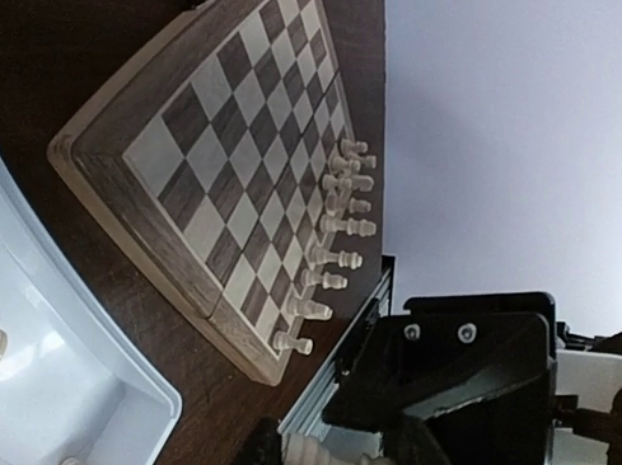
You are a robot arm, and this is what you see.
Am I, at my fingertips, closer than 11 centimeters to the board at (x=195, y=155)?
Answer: No.
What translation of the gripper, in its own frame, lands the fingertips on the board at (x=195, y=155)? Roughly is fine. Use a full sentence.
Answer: Measured from the fingertips in the tool frame, the board at (x=195, y=155) lies 8 centimeters left, 2 centimeters up and 17 centimeters forward.
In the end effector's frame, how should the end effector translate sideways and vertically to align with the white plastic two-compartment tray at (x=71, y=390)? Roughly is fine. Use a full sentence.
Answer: In the gripper's own frame, pointing the fingers straight at the white plastic two-compartment tray at (x=71, y=390) calls for a shift of 14 centimeters left and 7 centimeters down.
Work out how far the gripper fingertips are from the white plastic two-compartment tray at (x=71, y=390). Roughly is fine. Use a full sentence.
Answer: Right now, the white plastic two-compartment tray is 17 centimeters from the gripper tips.
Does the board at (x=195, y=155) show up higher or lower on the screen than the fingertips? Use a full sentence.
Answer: In the picture, the board at (x=195, y=155) appears higher than the fingertips.
